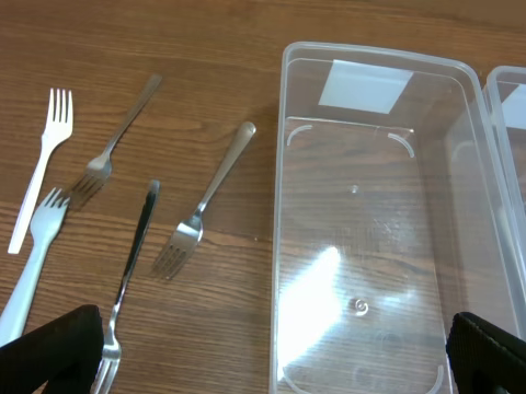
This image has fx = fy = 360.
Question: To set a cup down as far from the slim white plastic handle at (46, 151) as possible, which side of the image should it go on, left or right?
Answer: right

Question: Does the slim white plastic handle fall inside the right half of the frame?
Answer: no

